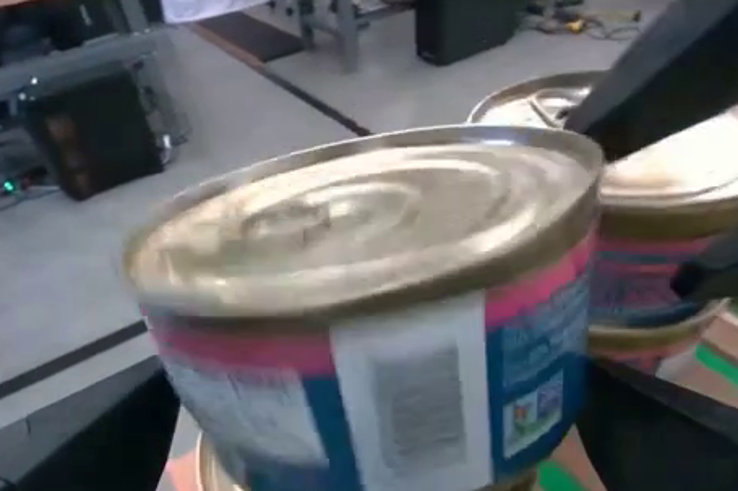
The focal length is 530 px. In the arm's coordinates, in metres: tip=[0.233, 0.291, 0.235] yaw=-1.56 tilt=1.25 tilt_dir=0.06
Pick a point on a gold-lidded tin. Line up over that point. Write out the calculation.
Gold-lidded tin: at (369, 316)
Where the gripper would land: (381, 379)
Gap right in the picture ~ 0.001 m
Gap up in the picture ~ -0.023 m (as if seen from straight overhead; perspective puts the point's pixel above the landing spot)
Picture right, in the arm's axes = (cos(yaw), sin(yaw)) = (cos(-1.56), sin(-1.56)) = (0.011, -1.000)
Picture up, in the arm's axes = (-sin(yaw), cos(yaw)) = (1.000, 0.011)
Move = gap right * picture right + gap up * picture up = 0.001 * (0.011, -1.000) + (-0.023) * (1.000, 0.011) = (-0.023, -0.001) m
Goal = tip + move = (0.233, 0.291) + (-0.023, -0.001) = (0.210, 0.290) m
Length of the move = sqrt((-0.023)**2 + (-0.001)**2) = 0.023 m
Lined up before the move (within 0.02 m)? 0.023 >= 0.02, so no
